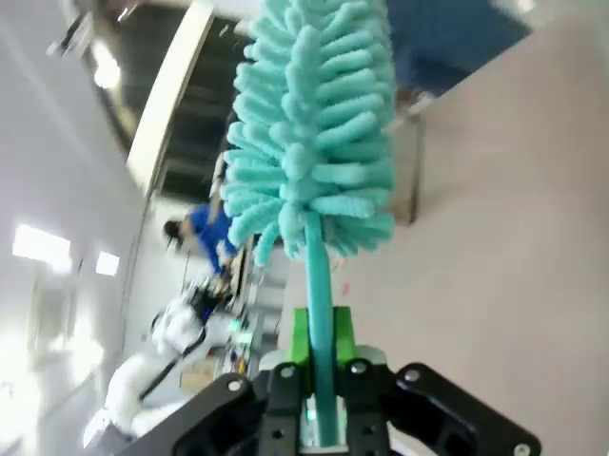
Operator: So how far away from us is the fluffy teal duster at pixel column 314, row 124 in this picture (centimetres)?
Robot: 12.3 centimetres
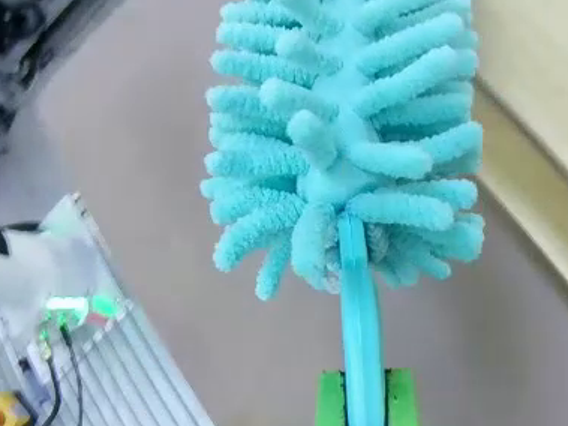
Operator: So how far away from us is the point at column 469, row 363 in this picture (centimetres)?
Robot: 48.7 centimetres
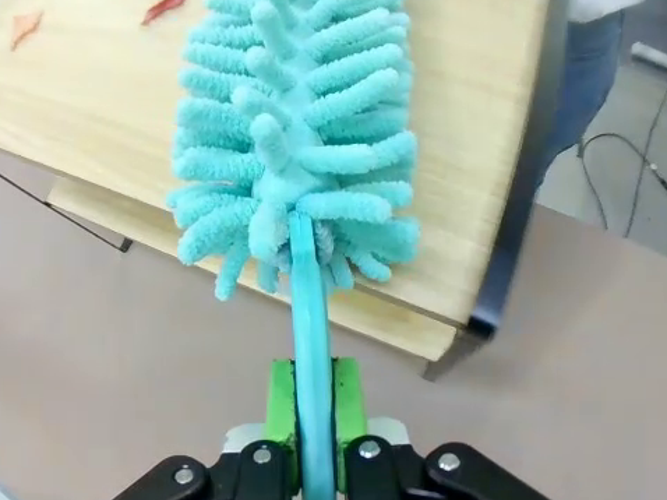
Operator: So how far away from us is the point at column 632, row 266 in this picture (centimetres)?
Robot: 50.5 centimetres
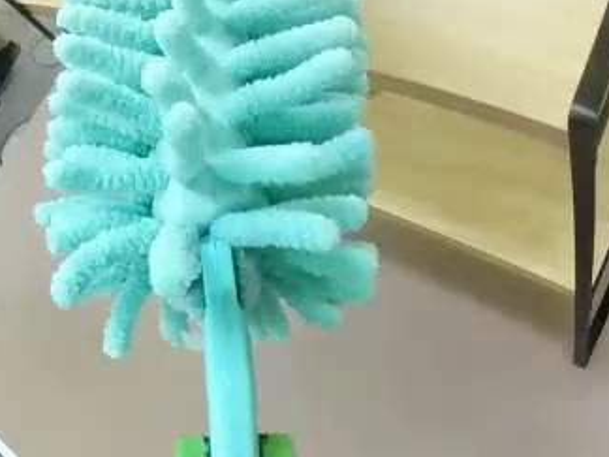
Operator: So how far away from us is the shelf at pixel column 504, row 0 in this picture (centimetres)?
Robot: 28.0 centimetres
